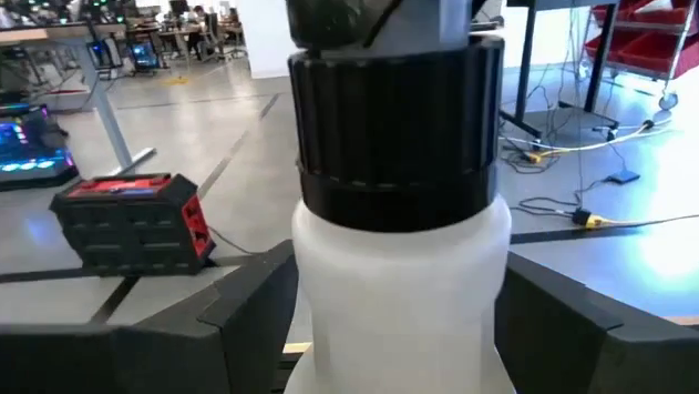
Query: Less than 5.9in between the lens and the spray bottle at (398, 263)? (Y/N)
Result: Y.
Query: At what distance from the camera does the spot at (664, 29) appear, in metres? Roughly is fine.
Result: 2.62m.
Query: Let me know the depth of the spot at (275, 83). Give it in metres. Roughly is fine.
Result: 4.49m.
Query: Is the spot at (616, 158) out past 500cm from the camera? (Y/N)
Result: N.
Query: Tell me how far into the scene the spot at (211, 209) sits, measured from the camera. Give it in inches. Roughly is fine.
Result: 76in.
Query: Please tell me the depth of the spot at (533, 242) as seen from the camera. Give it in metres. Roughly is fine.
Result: 1.49m.
